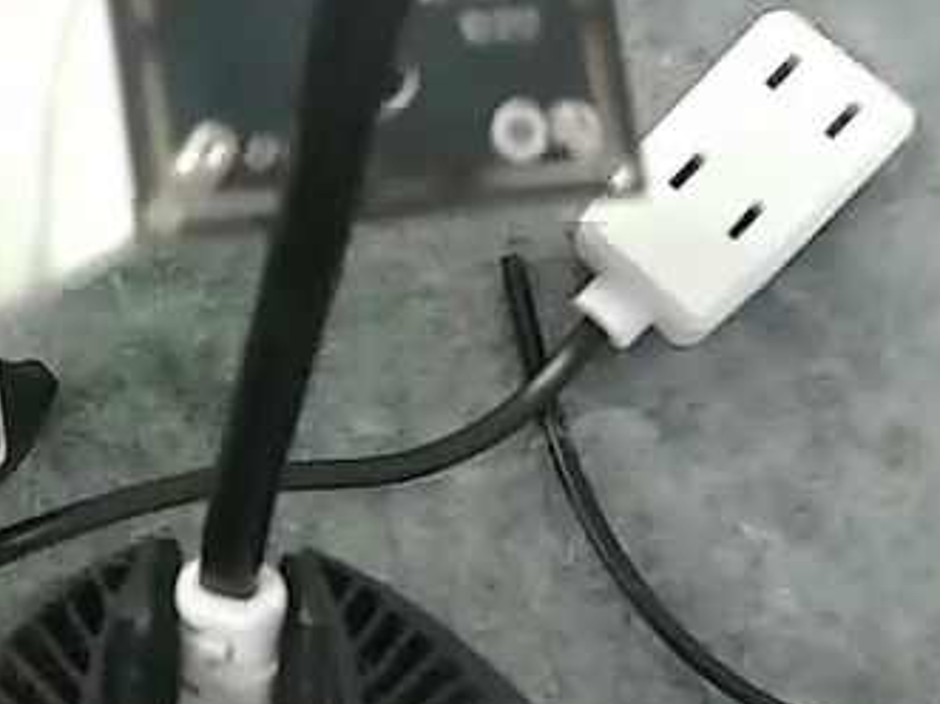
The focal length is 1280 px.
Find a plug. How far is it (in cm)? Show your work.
Location: (773, 140)
Edges: (593, 320), (854, 59)
Span in pixels = √((854 − 593)² + (320 − 59)²) = 369 px
Actual span ≈ 5.7 cm
Depth = focal length × actual span / span in pixels = 1280 × 5.7 / 369 = 19.8 cm
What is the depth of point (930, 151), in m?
0.222
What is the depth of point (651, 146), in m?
0.204
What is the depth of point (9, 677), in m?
0.105
